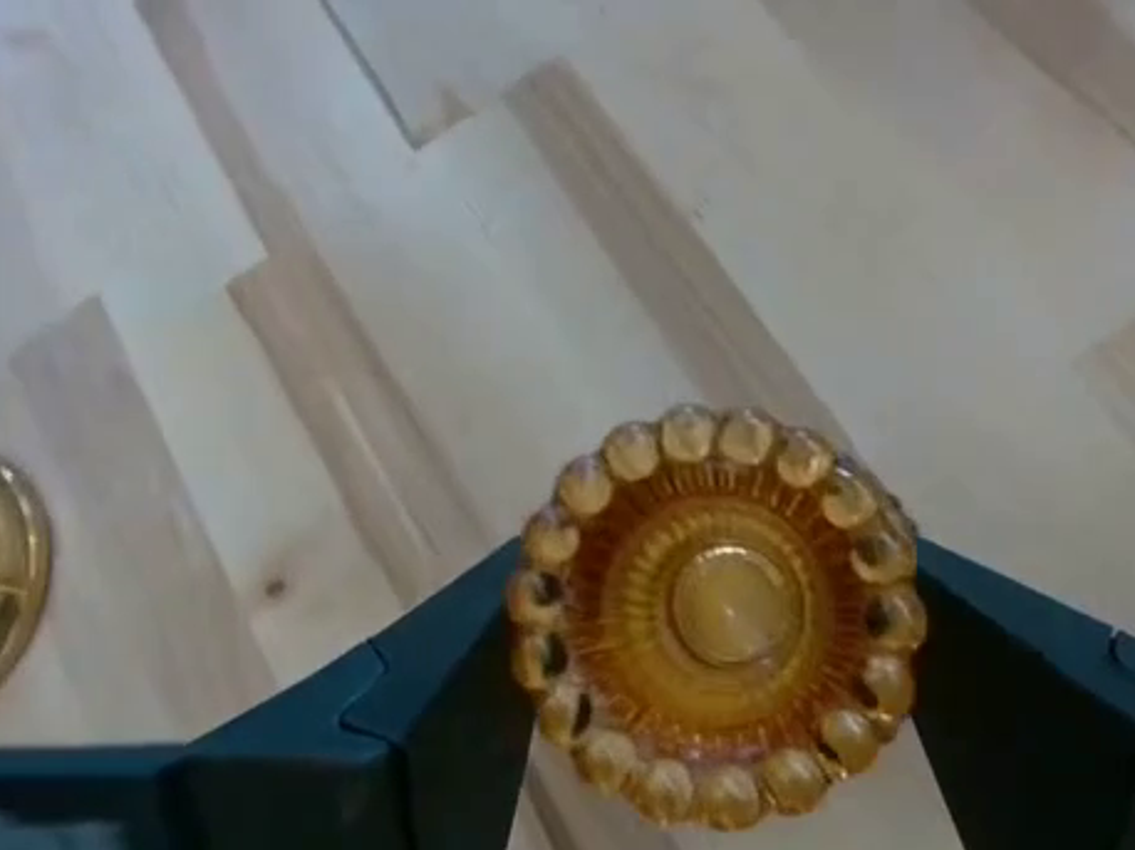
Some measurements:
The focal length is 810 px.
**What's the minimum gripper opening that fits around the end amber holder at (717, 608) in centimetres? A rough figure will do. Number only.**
4

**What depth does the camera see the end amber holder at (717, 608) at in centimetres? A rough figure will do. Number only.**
9

